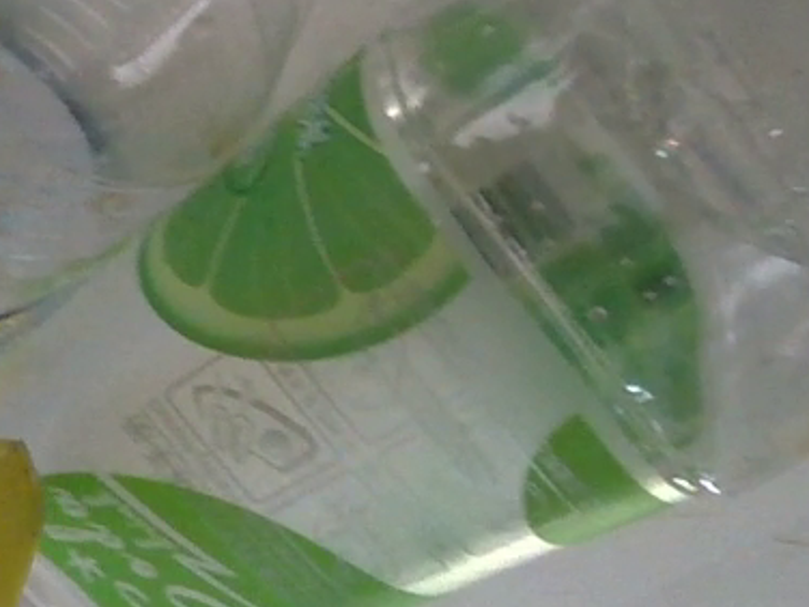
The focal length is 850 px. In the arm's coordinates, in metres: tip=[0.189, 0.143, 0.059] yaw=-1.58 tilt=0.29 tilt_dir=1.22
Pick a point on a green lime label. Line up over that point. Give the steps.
Green lime label: pixel (304, 255)
Where the gripper would land: (457, 487)
Gap right in the picture ≈ -0.012 m
Gap up in the picture ≈ 0.031 m
Picture right, in the arm's axes = (cos(yaw), sin(yaw)) = (cos(-1.58), sin(-1.58)) = (-0.009, -1.000)
Picture up, in the arm's axes = (-sin(yaw), cos(yaw)) = (1.000, -0.009)
Move = gap right × picture right + gap up × picture up = -0.012 × (-0.009, -1.000) + 0.031 × (1.000, -0.009) = (0.031, 0.012) m
New position = tip + move = (0.189, 0.143) + (0.031, 0.012) = (0.220, 0.155) m
Length of the move = √(0.031² + 0.012²) = 0.033 m
Already lined up (within 0.02 m)? 0.033 ≥ 0.02, so no
